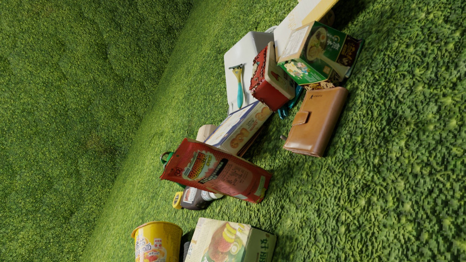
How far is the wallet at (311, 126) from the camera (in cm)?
63.0
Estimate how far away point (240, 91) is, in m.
0.95
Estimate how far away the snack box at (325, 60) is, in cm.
64.8
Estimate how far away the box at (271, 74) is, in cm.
78.7
